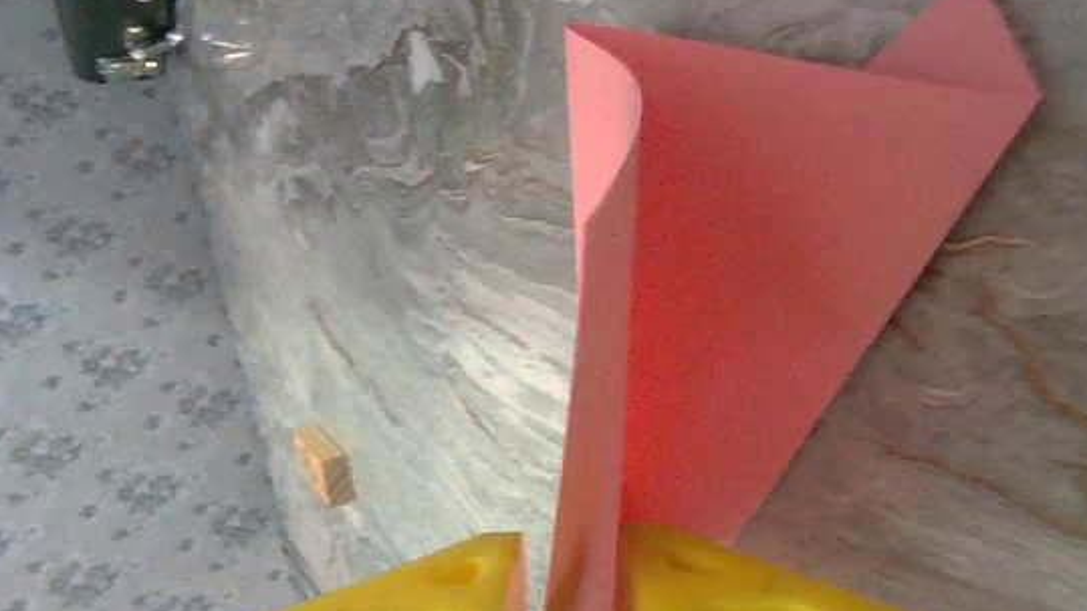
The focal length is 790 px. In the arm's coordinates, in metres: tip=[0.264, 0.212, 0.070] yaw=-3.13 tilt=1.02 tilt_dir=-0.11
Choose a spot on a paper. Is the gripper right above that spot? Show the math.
Paper: pixel (765, 267)
Going straight down, the gripper lands at: (881, 428)
Offset right in the picture ≈ -0.007 m
Offset up in the picture ≈ 0.029 m
Picture right, in the arm's axes = (cos(yaw), sin(yaw)) = (cos(-3.13), sin(-3.13)) = (-1.000, -0.012)
Picture up, in the arm's axes = (-sin(yaw), cos(yaw)) = (0.012, -1.000)
Move = offset right * picture right + offset up * picture up = -0.007 * (-1.000, -0.012) + 0.029 * (0.012, -1.000) = (0.007, -0.029) m
Target = tip + move = (0.264, 0.212) + (0.007, -0.029) = (0.271, 0.183) m
Distance to move = sqrt(0.007^2 + (-0.029)^2) = 0.030 m
Lined up (within 0.02 m)? 0.030 >= 0.02, so no
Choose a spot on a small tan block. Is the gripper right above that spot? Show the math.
Small tan block: pixel (327, 464)
Going straight down, the gripper lands at: (881, 428)
Offset right in the picture ≈ -0.319 m
Offset up in the picture ≈ -0.176 m
Picture right, in the arm's axes = (cos(yaw), sin(yaw)) = (cos(-3.13), sin(-3.13)) = (-1.000, -0.012)
Picture up, in the arm's axes = (-sin(yaw), cos(yaw)) = (0.012, -1.000)
Move = offset right * picture right + offset up * picture up = -0.319 * (-1.000, -0.012) + (-0.176) * (0.012, -1.000) = (0.317, 0.180) m
Target = tip + move = (0.264, 0.212) + (0.317, 0.180) = (0.581, 0.392) m
Distance to move = sqrt(0.317^2 + 0.180^2) = 0.365 m
Lined up (within 0.02 m)? 0.365 >= 0.02, so no
